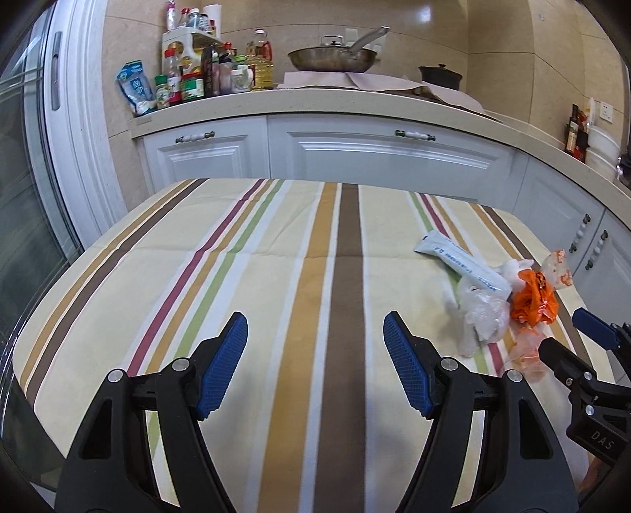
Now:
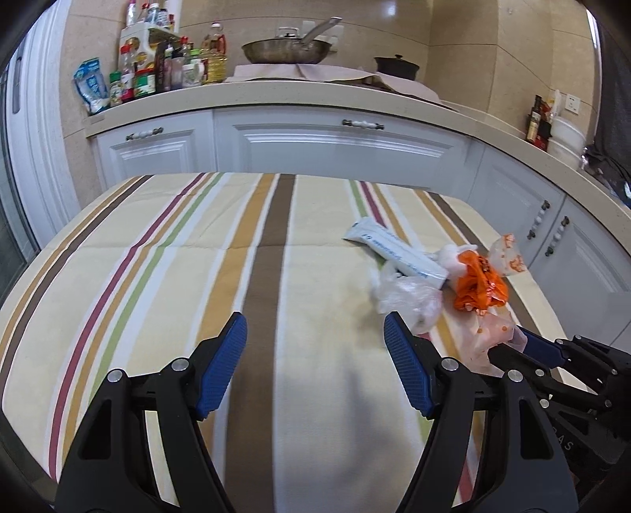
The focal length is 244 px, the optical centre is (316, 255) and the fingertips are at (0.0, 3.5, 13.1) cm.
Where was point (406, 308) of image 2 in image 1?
[489, 319]
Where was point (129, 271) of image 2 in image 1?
[197, 277]
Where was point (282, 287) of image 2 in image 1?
[365, 298]
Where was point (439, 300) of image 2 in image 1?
[507, 311]
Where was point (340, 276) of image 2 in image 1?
[416, 287]
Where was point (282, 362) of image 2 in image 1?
[372, 371]
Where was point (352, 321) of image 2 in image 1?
[431, 331]
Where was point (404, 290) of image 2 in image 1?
[484, 302]
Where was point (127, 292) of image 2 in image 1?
[195, 299]
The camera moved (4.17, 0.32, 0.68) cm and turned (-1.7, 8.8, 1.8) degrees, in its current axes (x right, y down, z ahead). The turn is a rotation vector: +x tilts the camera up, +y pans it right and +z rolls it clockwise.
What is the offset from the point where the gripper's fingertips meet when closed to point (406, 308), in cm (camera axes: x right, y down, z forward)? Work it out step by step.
Match in image 1: (489, 319)
Lens distortion: too large to triangulate
Estimated depth ≈ 14.7 cm
Right of the camera ≈ 5.8 cm
Down from the camera ≈ 3.4 cm
Offset = (right, down, depth) − fingertips = (5.8, 3.4, 14.7) − (0.0, 3.5, 13.1) = (5.8, -0.1, 1.6) cm
Between the fingers? no
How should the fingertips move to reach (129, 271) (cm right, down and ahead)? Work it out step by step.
Match in image 1: (197, 277)
Lens distortion: too large to triangulate
Estimated depth ≈ 20.6 cm
Right of the camera ≈ -20.2 cm
Down from the camera ≈ 1.8 cm
Offset = (right, down, depth) − fingertips = (-20.2, 1.8, 20.6) − (0.0, 3.5, 13.1) = (-20.2, -1.7, 7.5) cm
Between the fingers? no
